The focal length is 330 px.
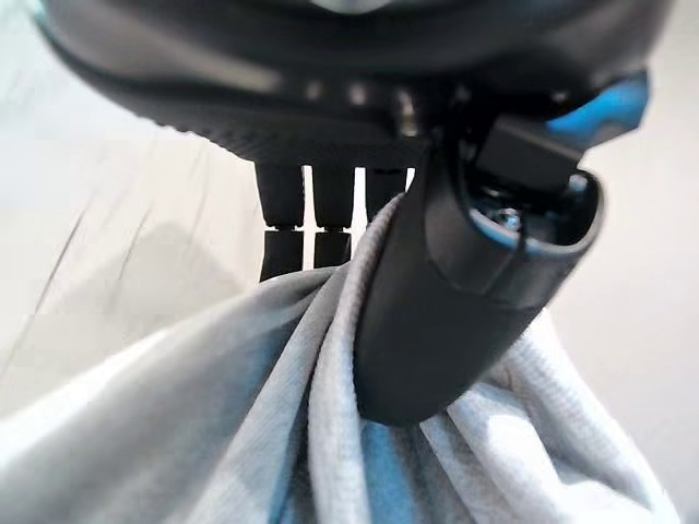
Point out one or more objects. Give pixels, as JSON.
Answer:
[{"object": "cloth", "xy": [217, 437]}]

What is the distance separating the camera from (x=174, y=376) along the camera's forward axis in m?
0.106

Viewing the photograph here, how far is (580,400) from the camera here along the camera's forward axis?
0.076 meters

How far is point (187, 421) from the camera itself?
0.102m

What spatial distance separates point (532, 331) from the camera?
7.9 centimetres

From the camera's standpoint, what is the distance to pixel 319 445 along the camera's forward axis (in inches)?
2.63

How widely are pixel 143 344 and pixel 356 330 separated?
9.7 centimetres

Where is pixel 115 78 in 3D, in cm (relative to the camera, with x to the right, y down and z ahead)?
(-3.8, -3.0, 5.0)

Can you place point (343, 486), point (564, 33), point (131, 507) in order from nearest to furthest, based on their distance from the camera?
point (564, 33) → point (343, 486) → point (131, 507)

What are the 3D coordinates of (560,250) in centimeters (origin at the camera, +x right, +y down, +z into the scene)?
(2.7, -0.3, 4.7)

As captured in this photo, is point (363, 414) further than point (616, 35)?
Yes

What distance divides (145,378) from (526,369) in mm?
114

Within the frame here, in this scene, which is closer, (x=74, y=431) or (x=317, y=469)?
(x=317, y=469)

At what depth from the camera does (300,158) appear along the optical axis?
0.267ft

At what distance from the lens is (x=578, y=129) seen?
0.156ft

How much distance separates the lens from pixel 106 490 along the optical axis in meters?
0.100

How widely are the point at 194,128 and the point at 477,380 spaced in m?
0.074

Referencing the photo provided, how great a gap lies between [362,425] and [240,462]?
2.8cm
